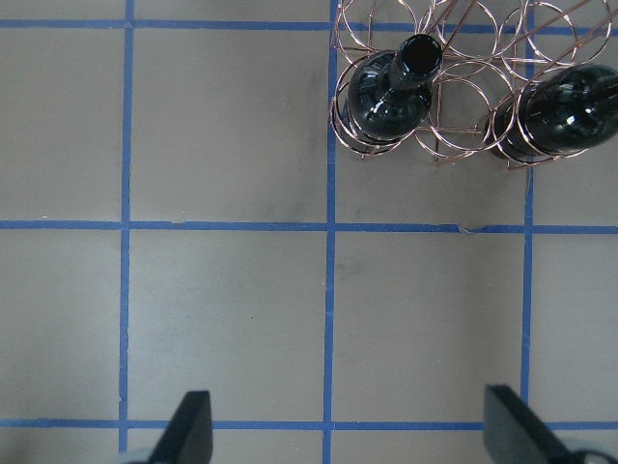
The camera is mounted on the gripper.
> how far do my fingers have to go to hit the bottle @ (567, 115), each way
Give it in centimeters.
For the tool tip to get to the bottle @ (567, 115), move it 20 cm to the right, 14 cm up and 22 cm forward.
